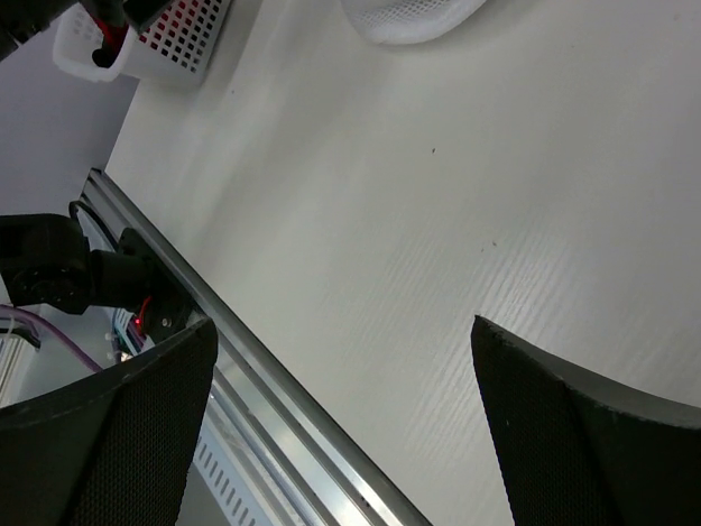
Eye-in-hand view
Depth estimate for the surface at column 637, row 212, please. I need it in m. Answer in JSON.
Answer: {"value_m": 0.223}
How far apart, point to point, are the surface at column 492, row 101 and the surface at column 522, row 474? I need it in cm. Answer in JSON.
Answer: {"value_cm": 24.2}
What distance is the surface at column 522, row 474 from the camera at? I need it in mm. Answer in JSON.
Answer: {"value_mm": 106}
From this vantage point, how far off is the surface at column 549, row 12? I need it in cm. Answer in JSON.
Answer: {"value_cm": 27.0}
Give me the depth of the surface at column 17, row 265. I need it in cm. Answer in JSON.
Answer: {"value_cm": 38.2}
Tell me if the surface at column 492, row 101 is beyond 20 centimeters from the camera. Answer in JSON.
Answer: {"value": true}
